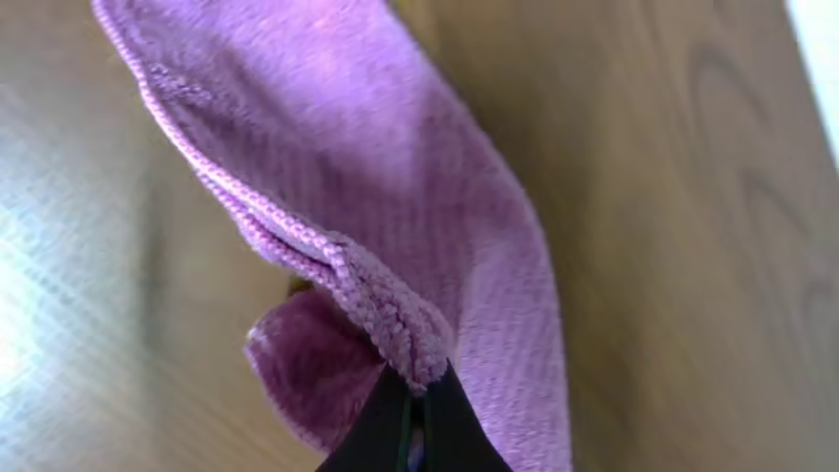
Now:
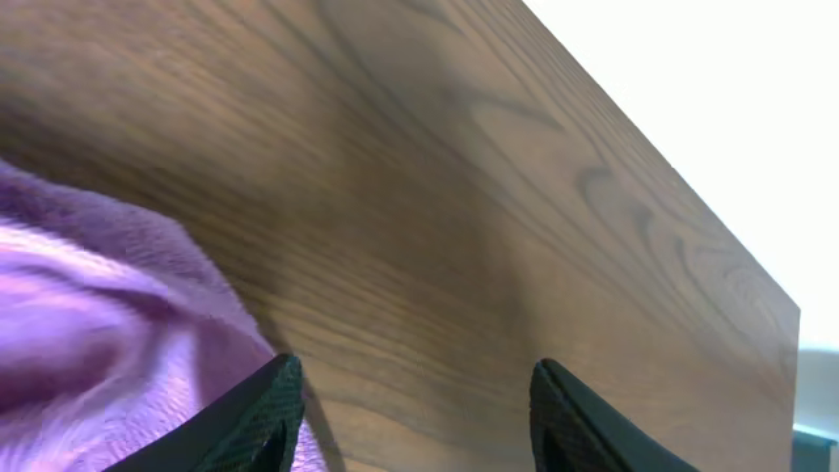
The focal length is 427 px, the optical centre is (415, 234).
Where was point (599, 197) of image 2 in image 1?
[815, 309]
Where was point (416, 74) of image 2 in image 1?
[729, 151]
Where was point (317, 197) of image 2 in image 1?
[640, 224]
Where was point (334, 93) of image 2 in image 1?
[677, 148]
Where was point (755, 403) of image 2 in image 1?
out of view
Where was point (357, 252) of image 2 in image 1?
[646, 278]
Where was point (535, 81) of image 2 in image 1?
[805, 187]
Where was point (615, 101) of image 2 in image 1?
out of view
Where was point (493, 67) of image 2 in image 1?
[781, 164]
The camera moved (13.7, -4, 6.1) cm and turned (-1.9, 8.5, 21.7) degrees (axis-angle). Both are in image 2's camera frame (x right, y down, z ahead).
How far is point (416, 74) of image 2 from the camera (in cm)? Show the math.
Same point in image 1: (729, 151)
Lens distortion: small
Without the rotation = (729, 151) rotated by (1.9, -8.5, -21.7) degrees = (595, 53)
Shift in x = 595 − 416 = 179 px
Pixels from centre = 595 − 415 = 180 px
Depth = (focal length × move right − pixels from centre × move ahead) / shift = (427 × 13.7 − 180 × 6.1) / 179 = (5849.9 − 1098) / 179 = 4751.9 / 179 = 26.5 cm
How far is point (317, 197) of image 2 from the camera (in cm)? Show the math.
Same point in image 1: (640, 224)
Lens distortion: small
Without the rotation = (640, 224) rotated by (1.9, -8.5, -21.7) degrees = (546, 145)
Shift in x = 546 − 317 = 229 px
Pixels from centre = 546 − 415 = 131 px
Depth = (focal length × move right − pixels from centre × move ahead) / shift = (427 × 13.7 − 131 × 6.1) / 229 = (5849.9 − 799.1) / 229 = 5050.8 / 229 = 22.1 cm
